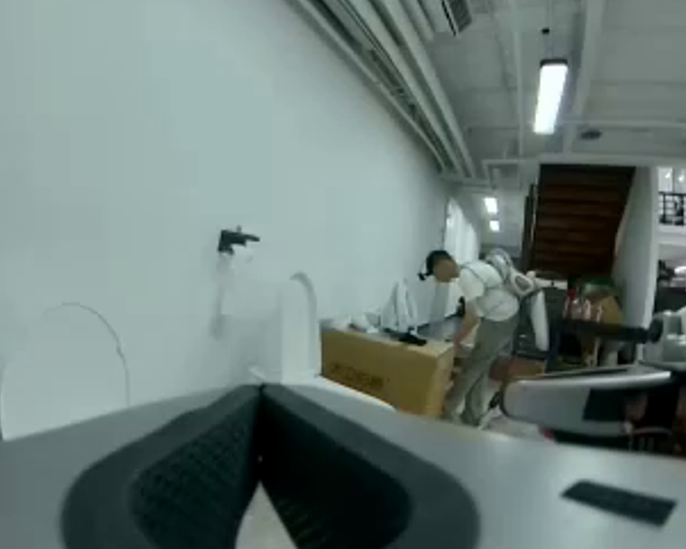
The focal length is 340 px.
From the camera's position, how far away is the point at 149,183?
3.506 feet

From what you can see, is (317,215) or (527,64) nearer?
(317,215)

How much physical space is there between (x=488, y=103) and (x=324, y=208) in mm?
2233

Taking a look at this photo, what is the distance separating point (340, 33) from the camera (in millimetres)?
1896

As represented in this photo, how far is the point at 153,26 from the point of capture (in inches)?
36.51

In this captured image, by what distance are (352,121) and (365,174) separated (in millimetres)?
430

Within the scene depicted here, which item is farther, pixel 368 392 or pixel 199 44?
pixel 368 392

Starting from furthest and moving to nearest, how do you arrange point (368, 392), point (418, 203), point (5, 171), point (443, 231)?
point (443, 231)
point (418, 203)
point (368, 392)
point (5, 171)

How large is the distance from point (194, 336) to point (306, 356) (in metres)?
0.57

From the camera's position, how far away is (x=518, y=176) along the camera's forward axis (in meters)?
4.66

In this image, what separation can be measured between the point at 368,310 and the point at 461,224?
11.674 ft

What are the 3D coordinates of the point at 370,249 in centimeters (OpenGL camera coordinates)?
(22.8, 20.3, -288.7)

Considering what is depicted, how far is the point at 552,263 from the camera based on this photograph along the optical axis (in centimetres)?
466.2

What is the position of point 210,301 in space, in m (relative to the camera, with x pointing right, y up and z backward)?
(-0.569, -0.131, -1.438)

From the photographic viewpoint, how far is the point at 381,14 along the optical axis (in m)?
1.76

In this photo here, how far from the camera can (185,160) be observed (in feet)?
3.90

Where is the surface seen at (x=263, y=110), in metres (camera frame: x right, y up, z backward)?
(-0.365, 0.802, -1.527)

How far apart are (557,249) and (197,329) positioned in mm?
4782

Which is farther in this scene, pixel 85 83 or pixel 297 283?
pixel 297 283

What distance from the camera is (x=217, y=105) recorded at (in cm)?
127.5

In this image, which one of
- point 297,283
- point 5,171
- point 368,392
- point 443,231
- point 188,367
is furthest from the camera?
point 443,231

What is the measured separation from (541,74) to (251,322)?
8.096ft

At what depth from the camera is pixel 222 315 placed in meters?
1.51
